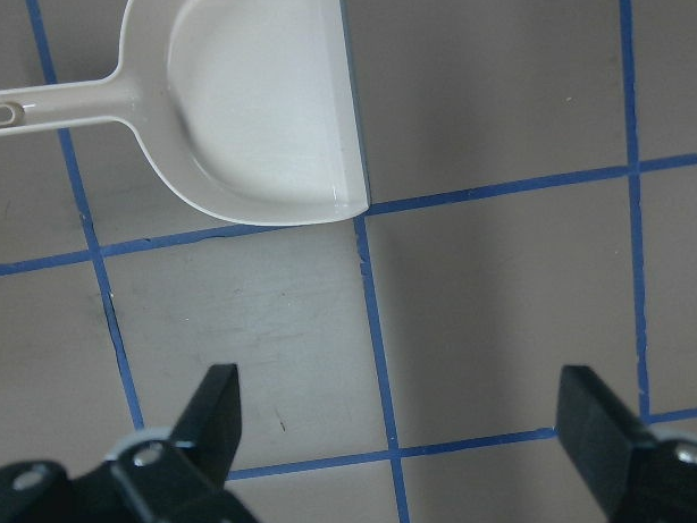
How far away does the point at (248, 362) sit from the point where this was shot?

48.1cm

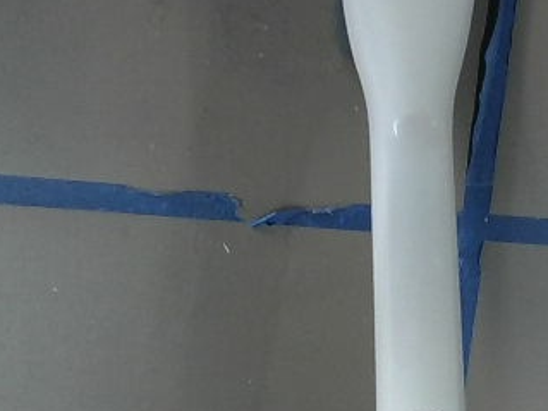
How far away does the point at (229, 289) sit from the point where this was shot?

28.3cm

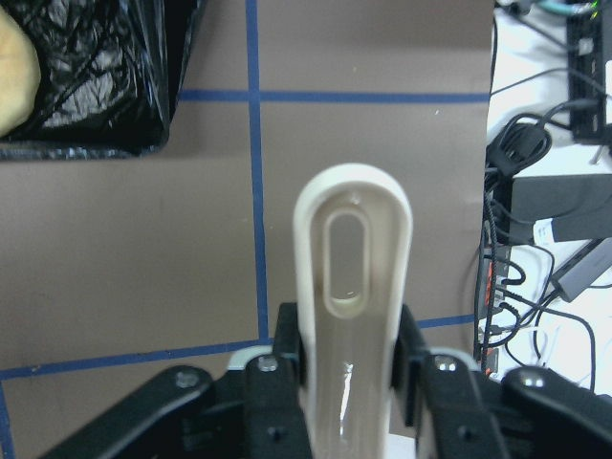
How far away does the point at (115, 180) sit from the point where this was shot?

37.1cm

